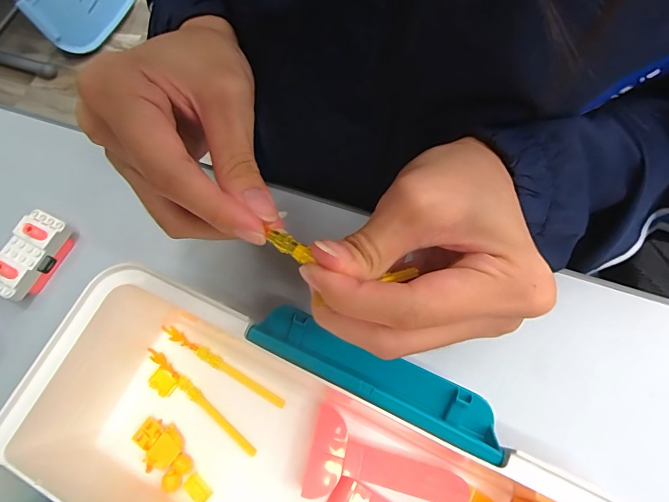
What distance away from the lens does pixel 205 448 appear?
233mm

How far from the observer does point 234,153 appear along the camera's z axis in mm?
164

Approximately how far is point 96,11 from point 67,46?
140 millimetres

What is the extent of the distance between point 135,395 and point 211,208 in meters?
0.159

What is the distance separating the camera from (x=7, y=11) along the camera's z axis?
1.253 metres

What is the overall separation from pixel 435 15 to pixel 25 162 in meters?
0.440

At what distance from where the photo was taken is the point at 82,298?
0.638 feet

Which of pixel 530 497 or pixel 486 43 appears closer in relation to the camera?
pixel 486 43

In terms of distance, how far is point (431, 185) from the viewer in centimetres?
15.2

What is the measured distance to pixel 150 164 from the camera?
0.141 m

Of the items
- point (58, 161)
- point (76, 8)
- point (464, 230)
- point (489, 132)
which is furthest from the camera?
point (76, 8)

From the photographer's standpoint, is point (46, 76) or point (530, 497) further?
point (46, 76)

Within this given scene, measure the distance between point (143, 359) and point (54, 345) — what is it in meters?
0.066

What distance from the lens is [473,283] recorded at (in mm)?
141

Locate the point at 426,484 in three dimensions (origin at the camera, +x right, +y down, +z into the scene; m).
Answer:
(0.048, 0.124, 0.216)

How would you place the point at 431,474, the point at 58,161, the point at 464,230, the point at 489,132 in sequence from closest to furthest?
the point at 464,230 → the point at 489,132 → the point at 431,474 → the point at 58,161

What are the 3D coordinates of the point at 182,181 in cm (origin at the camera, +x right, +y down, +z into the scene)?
(-5.8, -2.6, 14.4)

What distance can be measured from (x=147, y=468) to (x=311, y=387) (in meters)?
0.109

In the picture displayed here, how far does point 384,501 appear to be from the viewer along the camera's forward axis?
223mm

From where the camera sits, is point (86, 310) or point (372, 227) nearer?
point (372, 227)

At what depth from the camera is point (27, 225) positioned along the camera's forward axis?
26.4 centimetres

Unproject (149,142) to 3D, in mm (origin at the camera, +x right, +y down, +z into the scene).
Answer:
(-69, -40, 141)

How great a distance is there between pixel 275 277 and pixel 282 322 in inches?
2.41
